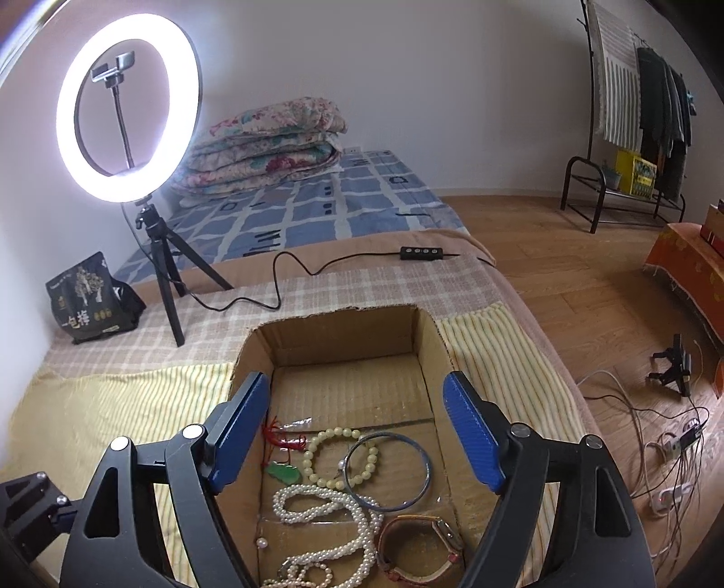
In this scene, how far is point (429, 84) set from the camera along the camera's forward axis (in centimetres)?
109.8

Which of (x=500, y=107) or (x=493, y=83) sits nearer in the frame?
(x=493, y=83)

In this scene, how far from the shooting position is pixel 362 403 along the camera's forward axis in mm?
243

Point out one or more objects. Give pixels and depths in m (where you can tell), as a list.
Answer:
- shallow cardboard box [343, 337]: 0.268 m
- cream bead bracelet [337, 457]
- red-strap watch [420, 547]
- loose pearl earring [261, 543]
- black tripod [158, 253]: 0.313 m
- black bag [88, 300]

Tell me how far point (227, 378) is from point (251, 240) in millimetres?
394

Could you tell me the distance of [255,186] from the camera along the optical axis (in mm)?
965

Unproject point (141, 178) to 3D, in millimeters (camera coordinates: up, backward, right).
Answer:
(149, -242, -263)

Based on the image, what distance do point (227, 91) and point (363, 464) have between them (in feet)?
5.33

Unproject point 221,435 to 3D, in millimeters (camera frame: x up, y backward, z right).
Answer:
(-42, -72, -42)

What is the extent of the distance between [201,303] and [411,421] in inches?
14.19

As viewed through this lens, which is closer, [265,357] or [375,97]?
[265,357]

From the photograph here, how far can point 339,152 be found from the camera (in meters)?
0.93

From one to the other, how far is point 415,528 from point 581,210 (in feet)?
6.37

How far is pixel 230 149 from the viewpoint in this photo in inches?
33.72

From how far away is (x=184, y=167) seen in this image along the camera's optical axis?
33.40 inches

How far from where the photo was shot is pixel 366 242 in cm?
48.9

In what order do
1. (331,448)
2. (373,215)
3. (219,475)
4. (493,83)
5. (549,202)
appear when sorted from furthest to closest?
(549,202) → (493,83) → (373,215) → (331,448) → (219,475)

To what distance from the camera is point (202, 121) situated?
3.624ft
